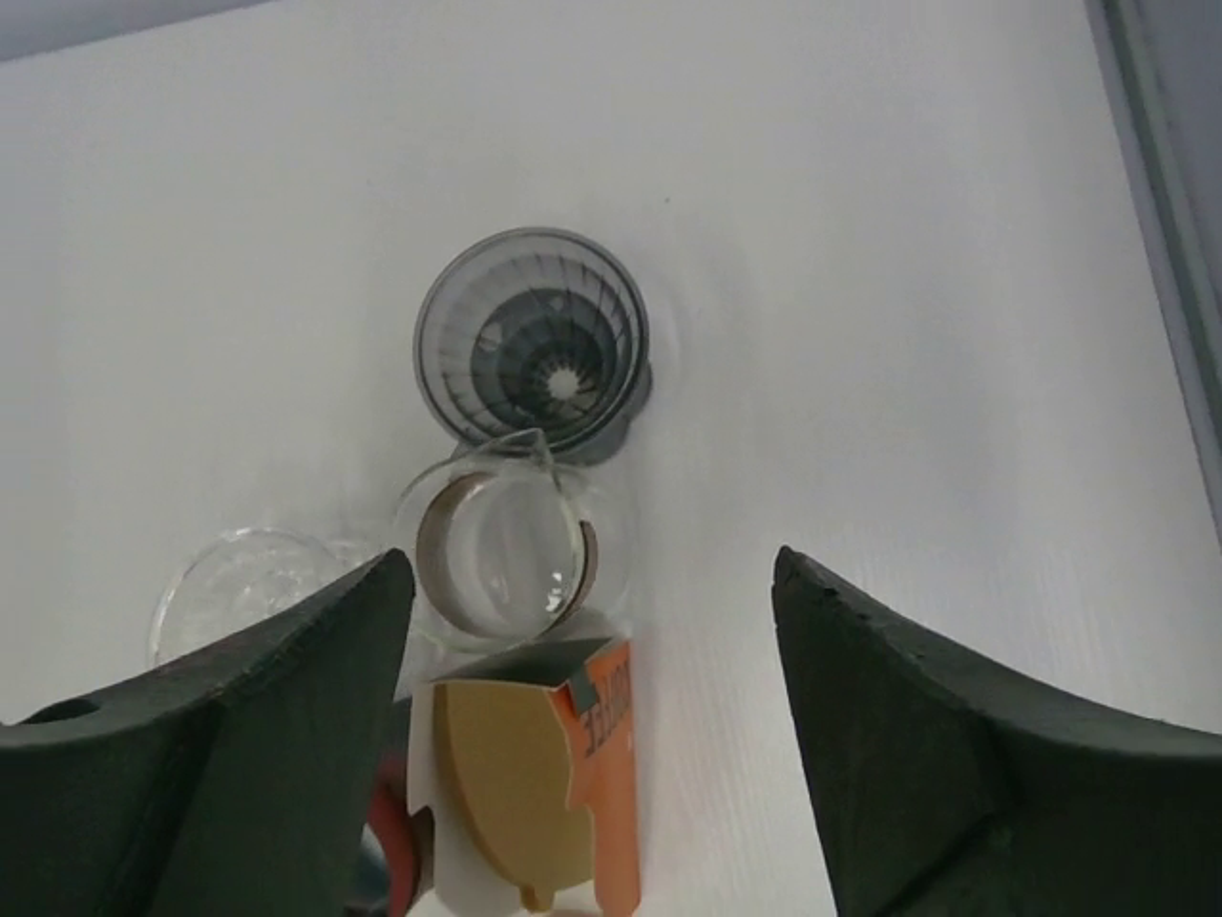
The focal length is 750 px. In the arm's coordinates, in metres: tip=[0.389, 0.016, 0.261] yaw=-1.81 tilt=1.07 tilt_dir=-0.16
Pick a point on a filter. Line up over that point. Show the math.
Filter: at (531, 329)
Going straight down, the gripper lands at: (660, 595)
Offset right in the picture ≈ -0.062 m
Offset up in the picture ≈ 0.131 m
Picture right, in the arm's axes = (cos(yaw), sin(yaw)) = (cos(-1.81), sin(-1.81)) = (-0.237, -0.972)
Picture up, in the arm's axes = (-sin(yaw), cos(yaw)) = (0.972, -0.237)
Move = offset right × picture right + offset up × picture up = -0.062 × (-0.237, -0.972) + 0.131 × (0.972, -0.237) = (0.142, 0.029) m
Target = tip + move = (0.389, 0.016) + (0.142, 0.029) = (0.531, 0.045) m
Length of the move = √(0.142² + 0.029²) = 0.145 m
Already lined up (within 0.02 m)? 0.145 ≥ 0.02, so no
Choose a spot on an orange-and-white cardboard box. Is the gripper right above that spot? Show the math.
Orange-and-white cardboard box: at (520, 749)
Going straight down, the gripper lands at: (660, 595)
Offset right in the picture ≈ -0.046 m
Offset up in the picture ≈ -0.059 m
Picture right, in the arm's axes = (cos(yaw), sin(yaw)) = (cos(-1.81), sin(-1.81)) = (-0.237, -0.972)
Picture up, in the arm's axes = (-sin(yaw), cos(yaw)) = (0.972, -0.237)
Move = offset right × picture right + offset up × picture up = -0.046 × (-0.237, -0.972) + (-0.059) × (0.972, -0.237) = (-0.046, 0.059) m
Target = tip + move = (0.389, 0.016) + (-0.046, 0.059) = (0.343, 0.075) m
Length of the move = √((-0.046)² + 0.059²) = 0.075 m
Lined up (within 0.02 m)? 0.075 ≥ 0.02, so no
